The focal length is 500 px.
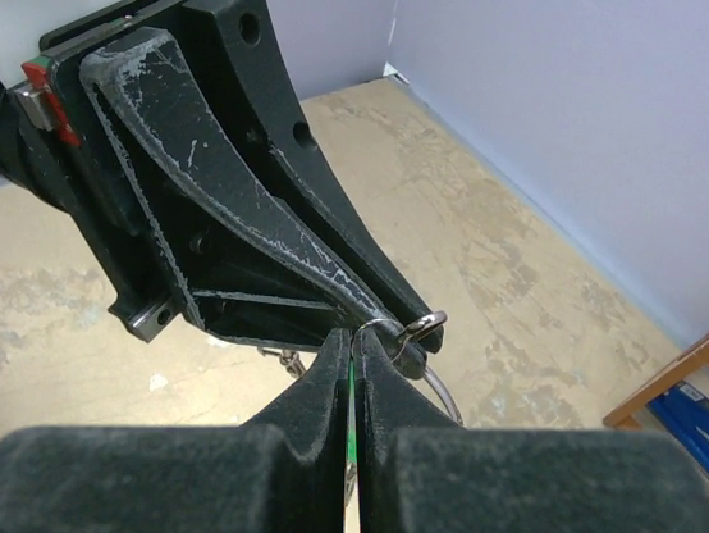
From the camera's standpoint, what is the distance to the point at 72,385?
0.473 meters

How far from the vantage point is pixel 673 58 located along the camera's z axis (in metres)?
0.519

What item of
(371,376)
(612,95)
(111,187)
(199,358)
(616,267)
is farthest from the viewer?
(616,267)

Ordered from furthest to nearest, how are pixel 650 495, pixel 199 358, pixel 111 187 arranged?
pixel 199 358
pixel 111 187
pixel 650 495

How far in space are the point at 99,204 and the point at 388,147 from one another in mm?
632

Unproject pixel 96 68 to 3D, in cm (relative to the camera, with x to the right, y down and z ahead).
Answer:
(-5.7, -4.4, 11.2)

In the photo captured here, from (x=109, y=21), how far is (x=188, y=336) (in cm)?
42.6

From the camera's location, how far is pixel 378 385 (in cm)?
9.7

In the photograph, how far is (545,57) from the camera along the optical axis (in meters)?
0.640

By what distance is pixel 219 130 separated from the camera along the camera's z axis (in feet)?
0.435

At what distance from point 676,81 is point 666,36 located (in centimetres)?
4.6

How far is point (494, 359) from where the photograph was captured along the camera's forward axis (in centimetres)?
54.3

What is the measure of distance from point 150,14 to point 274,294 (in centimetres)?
8.4

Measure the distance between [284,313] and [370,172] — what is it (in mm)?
553

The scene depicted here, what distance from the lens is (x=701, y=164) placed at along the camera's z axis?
20.84 inches

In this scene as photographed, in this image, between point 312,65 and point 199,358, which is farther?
point 312,65

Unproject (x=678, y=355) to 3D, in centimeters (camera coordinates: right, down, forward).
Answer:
(37.7, 10.3, 57.4)

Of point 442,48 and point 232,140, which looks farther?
point 442,48

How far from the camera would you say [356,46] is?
32.92 inches

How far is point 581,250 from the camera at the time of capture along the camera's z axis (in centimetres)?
66.1

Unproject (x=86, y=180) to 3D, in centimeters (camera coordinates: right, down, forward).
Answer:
(-7.3, -2.4, 13.7)

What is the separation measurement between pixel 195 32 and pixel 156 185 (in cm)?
4.1

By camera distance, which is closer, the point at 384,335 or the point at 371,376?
the point at 371,376
